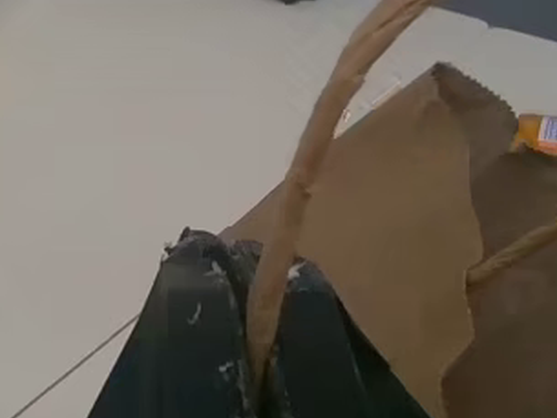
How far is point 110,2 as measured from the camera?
2.178ft

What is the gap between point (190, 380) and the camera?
62mm

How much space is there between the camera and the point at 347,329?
0.071 m

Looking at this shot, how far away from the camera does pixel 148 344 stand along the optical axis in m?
0.069

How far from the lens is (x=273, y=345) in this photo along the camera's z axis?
0.223 feet

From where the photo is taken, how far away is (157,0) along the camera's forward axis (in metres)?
0.671

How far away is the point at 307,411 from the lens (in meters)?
0.061

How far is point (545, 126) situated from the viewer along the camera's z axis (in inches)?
13.44
